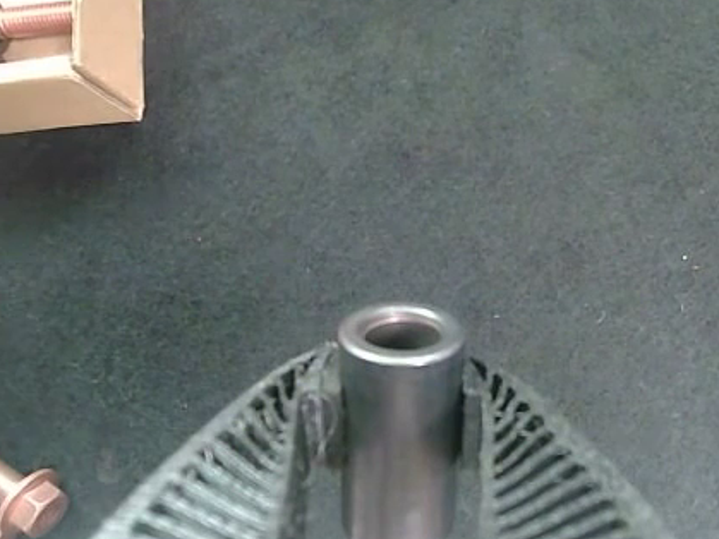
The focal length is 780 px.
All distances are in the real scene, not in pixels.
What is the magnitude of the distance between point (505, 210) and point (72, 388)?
0.148m

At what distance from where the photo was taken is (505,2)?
0.245 metres

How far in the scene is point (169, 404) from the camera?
0.249 metres

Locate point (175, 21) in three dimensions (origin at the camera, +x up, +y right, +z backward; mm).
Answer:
(84, -62, -268)

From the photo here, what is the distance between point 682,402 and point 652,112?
0.087m

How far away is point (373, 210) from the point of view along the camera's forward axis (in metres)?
0.244

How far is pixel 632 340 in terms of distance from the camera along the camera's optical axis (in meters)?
0.223

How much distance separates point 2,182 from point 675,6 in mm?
227

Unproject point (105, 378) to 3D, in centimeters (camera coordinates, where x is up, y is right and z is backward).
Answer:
(-3.4, -8.0, -25.4)

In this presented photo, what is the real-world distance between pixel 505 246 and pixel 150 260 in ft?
0.375

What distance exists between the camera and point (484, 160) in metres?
0.239

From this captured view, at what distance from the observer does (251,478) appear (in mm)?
99

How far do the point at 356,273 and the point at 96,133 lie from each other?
0.102m

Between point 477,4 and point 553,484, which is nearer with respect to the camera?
point 553,484

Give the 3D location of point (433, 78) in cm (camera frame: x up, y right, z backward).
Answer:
(6.1, 2.4, -24.6)

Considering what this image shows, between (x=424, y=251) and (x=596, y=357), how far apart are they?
0.197 ft

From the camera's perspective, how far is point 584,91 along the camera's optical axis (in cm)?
23.6

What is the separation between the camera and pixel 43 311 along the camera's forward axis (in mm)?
262

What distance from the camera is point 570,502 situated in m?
0.093

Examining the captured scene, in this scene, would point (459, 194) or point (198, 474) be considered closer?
point (198, 474)

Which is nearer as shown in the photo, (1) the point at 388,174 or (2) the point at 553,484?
(2) the point at 553,484
